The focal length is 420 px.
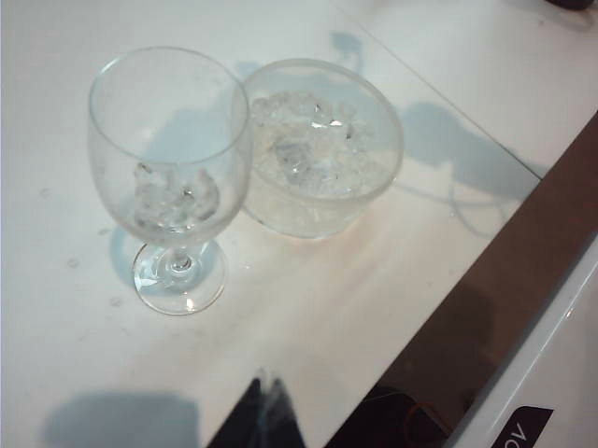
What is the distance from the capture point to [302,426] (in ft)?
1.040

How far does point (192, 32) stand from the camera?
476 millimetres

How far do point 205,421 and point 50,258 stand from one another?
0.568ft

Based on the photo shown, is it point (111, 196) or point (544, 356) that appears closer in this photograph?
point (111, 196)

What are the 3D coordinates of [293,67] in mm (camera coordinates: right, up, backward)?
(-12, 143, -386)

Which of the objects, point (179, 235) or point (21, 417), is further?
point (21, 417)

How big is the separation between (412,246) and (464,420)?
0.162 meters

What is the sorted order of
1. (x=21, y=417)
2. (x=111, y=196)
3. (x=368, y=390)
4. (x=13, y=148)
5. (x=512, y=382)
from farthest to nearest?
(x=512, y=382) > (x=13, y=148) > (x=368, y=390) > (x=21, y=417) > (x=111, y=196)

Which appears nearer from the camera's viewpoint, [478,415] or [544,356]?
[478,415]

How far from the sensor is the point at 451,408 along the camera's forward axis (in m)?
1.166

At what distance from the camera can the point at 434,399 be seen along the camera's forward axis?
117.0 cm

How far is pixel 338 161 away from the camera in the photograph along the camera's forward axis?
36.6cm

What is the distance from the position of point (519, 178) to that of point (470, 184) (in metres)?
0.067

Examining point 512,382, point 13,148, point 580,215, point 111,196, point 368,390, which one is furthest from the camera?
point 580,215

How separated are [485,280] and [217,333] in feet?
4.057

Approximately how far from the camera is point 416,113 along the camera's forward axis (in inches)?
19.59

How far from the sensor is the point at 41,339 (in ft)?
1.001

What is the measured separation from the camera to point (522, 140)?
0.516 m

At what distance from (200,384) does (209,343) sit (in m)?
0.030

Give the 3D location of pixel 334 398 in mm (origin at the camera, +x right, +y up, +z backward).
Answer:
(22, -135, -331)

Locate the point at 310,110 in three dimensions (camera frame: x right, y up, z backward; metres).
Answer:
(0.003, 0.107, -0.394)

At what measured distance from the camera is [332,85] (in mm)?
399

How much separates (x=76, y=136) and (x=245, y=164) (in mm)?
262
